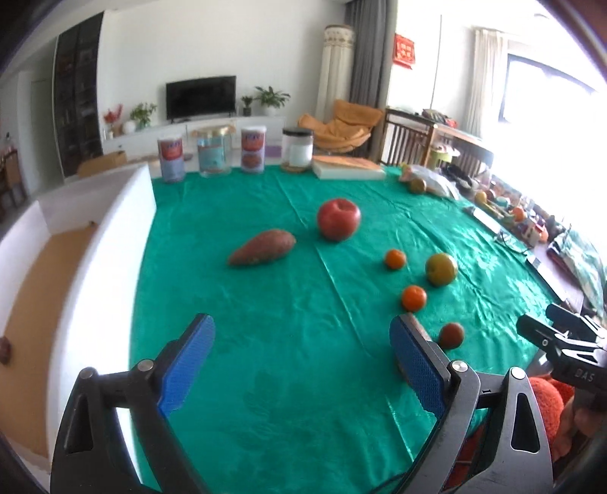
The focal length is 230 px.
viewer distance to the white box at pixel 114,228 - 19.9 cm
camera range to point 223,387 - 17.8 cm
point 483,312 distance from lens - 26.4 cm
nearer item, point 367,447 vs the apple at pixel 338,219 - point 367,447
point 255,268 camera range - 30.5 cm
